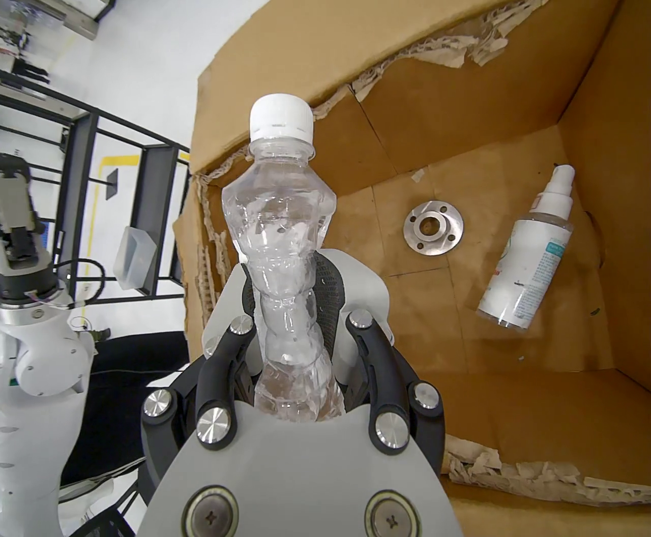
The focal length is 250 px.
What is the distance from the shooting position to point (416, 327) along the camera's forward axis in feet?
0.880

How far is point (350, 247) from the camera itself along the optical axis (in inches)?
12.18

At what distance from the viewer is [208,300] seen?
21.5 centimetres

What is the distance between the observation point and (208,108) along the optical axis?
0.217m

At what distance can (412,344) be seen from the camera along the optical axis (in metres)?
0.272

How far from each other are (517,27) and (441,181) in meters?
0.148

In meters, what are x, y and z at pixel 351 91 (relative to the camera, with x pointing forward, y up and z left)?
(0.150, 0.110, -0.030)

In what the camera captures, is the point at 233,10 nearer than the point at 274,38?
No

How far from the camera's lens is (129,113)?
214.7 cm

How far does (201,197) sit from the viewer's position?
0.224m

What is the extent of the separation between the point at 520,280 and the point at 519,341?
7.8 cm

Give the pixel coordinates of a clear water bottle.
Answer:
[279,217]

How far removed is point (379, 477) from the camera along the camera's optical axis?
6.4cm

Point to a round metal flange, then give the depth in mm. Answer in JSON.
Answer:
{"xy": [433, 226], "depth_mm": 244}

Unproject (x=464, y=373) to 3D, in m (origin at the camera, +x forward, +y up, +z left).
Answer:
(0.240, -0.114, -0.166)

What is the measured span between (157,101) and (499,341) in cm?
259.3

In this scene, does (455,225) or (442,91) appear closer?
(442,91)

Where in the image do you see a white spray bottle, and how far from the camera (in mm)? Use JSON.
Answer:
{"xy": [530, 269], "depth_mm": 172}

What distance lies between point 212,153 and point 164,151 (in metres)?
1.265
